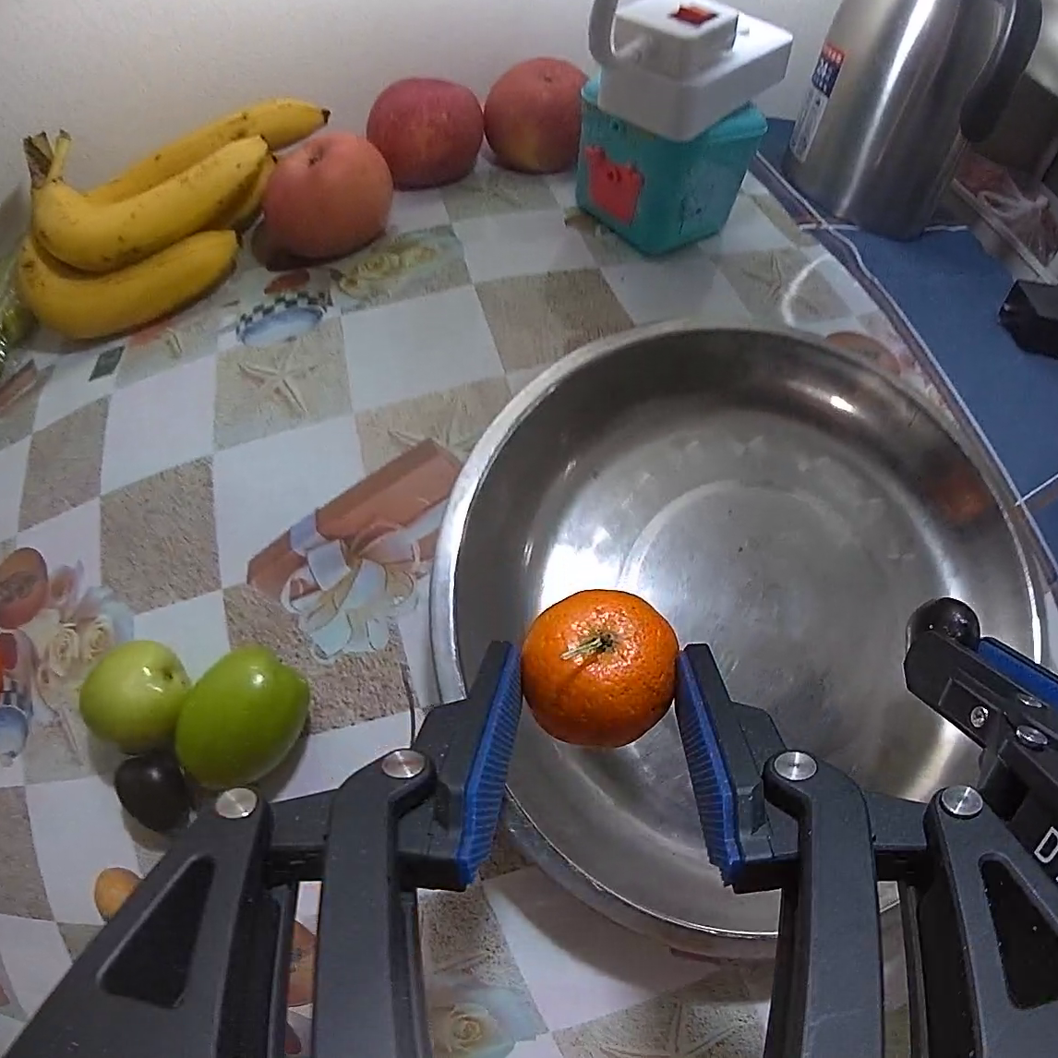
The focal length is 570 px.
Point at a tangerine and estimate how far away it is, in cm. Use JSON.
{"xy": [599, 655], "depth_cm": 11.3}
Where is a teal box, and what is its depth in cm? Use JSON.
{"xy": [661, 193], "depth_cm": 25.1}
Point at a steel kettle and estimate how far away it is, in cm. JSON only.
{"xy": [871, 97], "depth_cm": 27.0}
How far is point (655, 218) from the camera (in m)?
0.27
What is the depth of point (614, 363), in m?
0.21
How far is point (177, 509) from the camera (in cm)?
19.2
